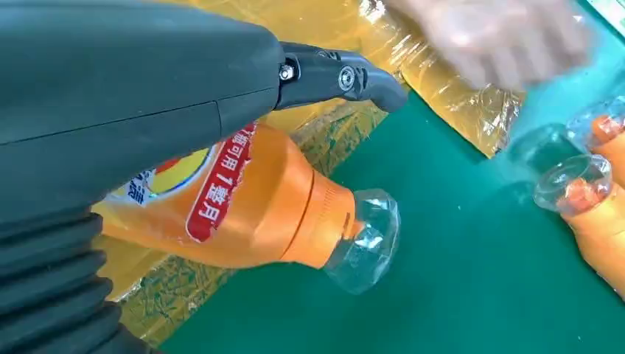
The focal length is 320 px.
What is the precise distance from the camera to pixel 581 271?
0.308 m

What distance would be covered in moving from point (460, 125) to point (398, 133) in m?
0.075

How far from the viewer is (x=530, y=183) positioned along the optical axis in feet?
1.086

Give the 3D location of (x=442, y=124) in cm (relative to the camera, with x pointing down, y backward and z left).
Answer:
(-5.5, -31.8, -12.6)

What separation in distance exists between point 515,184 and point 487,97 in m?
0.101

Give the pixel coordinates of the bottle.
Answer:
(279,209)

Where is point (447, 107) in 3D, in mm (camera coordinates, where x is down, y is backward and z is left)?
(-73, -322, -132)

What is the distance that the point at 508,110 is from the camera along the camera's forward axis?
1.175 ft

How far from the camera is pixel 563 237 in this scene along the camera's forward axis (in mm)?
317

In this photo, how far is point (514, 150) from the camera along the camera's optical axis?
1.127 ft

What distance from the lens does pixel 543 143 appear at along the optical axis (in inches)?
14.37

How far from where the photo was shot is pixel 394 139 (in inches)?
11.48

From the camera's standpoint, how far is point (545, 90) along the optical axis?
40.9 cm
